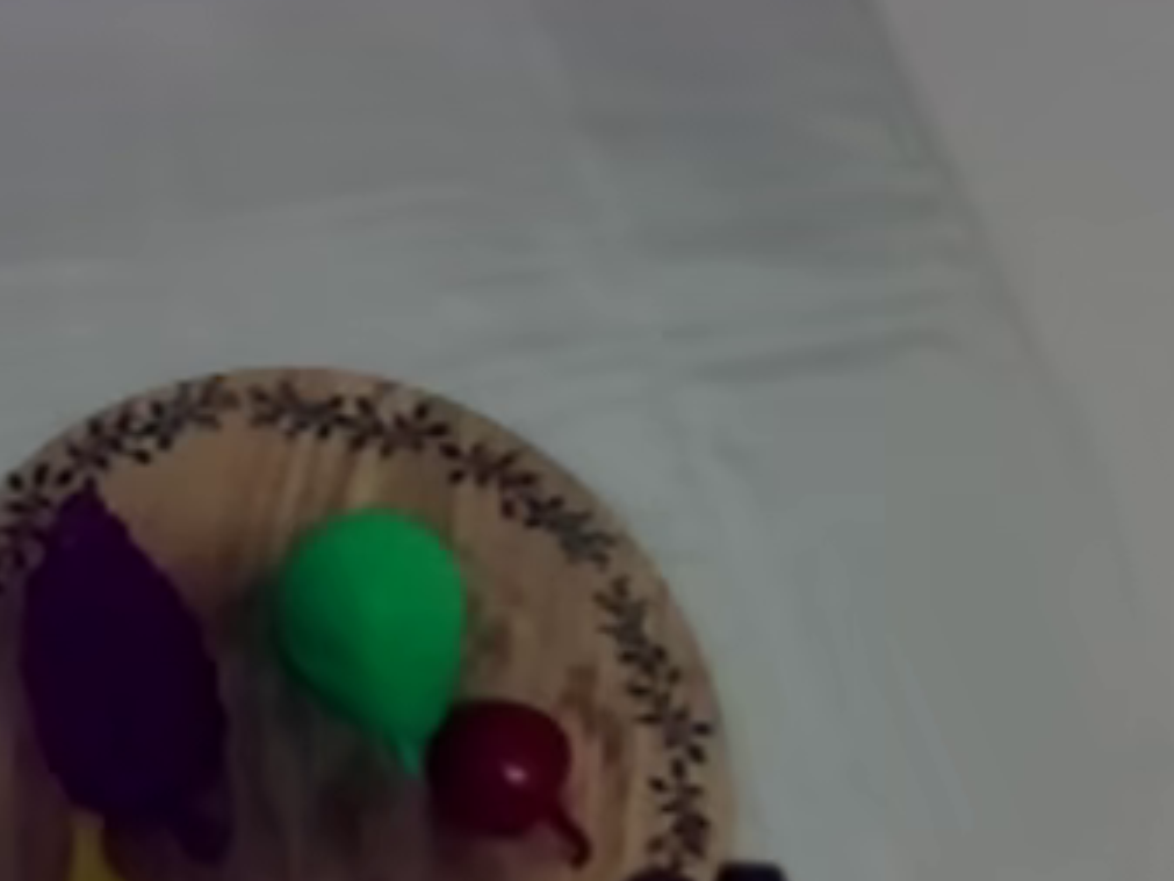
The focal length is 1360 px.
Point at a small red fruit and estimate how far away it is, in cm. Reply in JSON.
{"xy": [499, 767], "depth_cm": 44.4}
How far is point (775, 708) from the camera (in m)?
0.538
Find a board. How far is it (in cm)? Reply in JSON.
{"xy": [297, 861], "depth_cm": 43.6}
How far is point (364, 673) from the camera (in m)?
0.427
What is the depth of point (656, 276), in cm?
57.2
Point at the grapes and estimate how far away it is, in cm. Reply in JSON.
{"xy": [123, 673], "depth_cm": 38.4}
